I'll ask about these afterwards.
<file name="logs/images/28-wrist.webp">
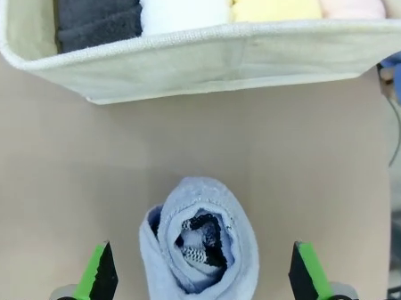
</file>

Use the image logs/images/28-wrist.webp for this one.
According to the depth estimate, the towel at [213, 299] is 0.119 m from the camera.
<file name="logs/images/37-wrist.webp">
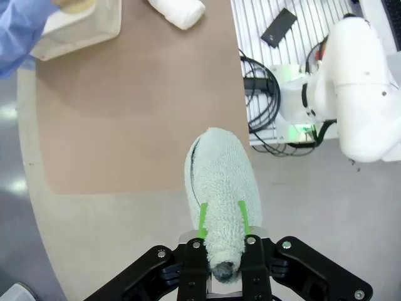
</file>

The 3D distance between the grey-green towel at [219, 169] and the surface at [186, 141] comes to 0.385 m.
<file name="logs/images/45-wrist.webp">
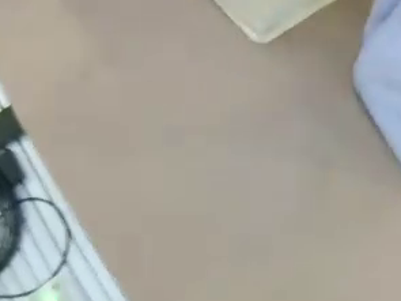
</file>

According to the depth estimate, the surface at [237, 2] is 0.541 m from the camera.
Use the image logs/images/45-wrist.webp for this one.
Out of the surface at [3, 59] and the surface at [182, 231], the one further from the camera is the surface at [3, 59].
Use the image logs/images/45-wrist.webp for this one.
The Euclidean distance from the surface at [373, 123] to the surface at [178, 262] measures 0.277 m.
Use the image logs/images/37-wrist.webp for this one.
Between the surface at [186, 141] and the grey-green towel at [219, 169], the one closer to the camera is the grey-green towel at [219, 169].
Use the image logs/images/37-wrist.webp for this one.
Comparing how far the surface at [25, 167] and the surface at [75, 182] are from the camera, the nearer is the surface at [75, 182].
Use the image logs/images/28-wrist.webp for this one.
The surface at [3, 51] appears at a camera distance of 0.162 m.
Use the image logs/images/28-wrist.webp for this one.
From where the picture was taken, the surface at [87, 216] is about 0.308 m away.
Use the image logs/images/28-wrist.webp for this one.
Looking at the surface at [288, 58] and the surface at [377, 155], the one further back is the surface at [377, 155].
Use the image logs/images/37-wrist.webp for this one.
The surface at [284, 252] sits 0.097 m from the camera.
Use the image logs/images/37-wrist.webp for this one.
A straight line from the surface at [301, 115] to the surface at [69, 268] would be 2.130 m long.
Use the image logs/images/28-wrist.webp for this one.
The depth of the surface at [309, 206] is 0.298 m.
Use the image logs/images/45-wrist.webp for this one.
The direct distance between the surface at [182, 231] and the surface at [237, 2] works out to 0.268 m.
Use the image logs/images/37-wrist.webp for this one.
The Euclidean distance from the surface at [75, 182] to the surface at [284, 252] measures 0.617 m.
